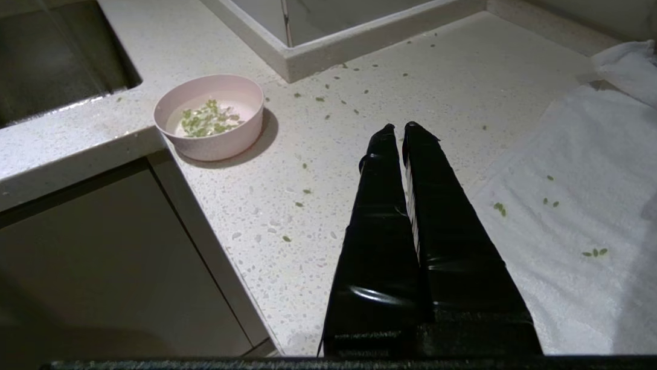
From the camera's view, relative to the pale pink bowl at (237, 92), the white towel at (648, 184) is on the right.
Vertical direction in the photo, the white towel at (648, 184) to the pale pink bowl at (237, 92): up.
